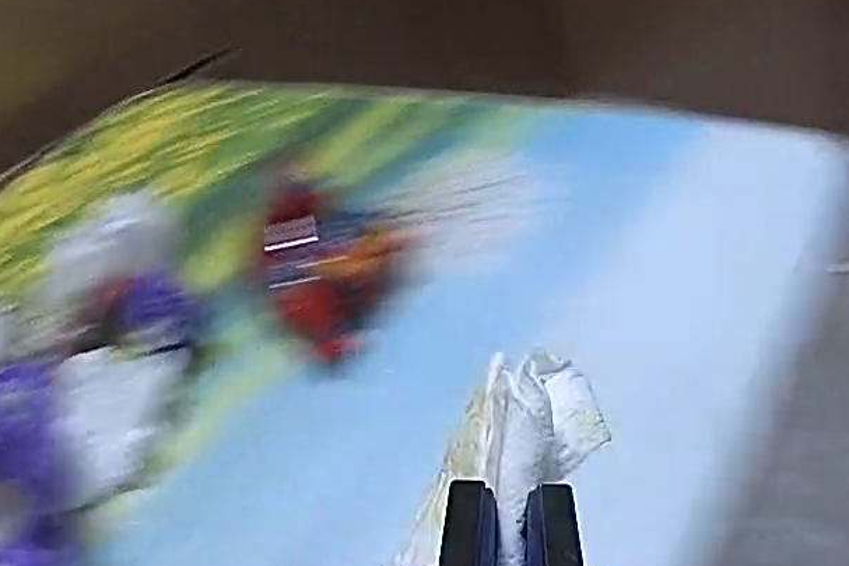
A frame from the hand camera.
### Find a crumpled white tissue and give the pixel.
(536, 419)

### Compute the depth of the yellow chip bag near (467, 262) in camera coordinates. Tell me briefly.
I can't find the yellow chip bag in this picture.

